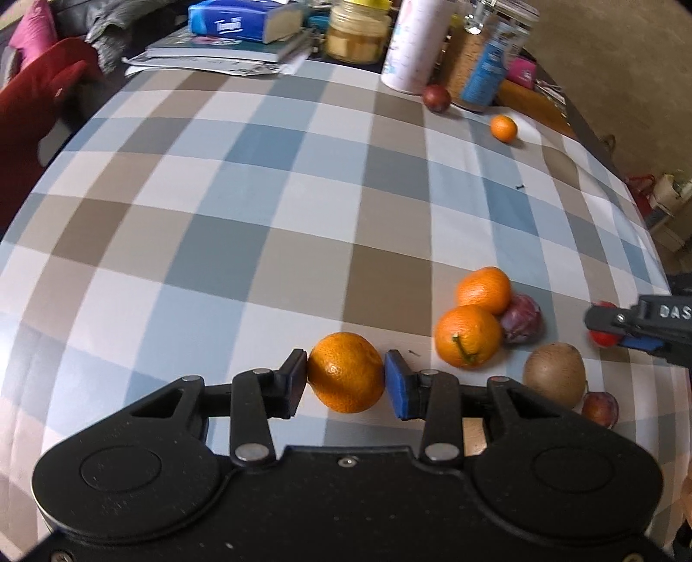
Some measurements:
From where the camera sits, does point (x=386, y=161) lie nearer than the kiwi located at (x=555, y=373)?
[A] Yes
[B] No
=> B
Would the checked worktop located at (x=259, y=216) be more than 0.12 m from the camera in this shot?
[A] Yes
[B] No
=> A
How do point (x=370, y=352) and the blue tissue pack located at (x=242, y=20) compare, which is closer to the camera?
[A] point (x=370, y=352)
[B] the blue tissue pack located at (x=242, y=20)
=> A
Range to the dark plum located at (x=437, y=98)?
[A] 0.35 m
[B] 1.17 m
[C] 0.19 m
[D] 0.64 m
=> A
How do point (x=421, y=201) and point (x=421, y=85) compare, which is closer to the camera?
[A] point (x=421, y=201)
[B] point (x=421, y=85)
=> A
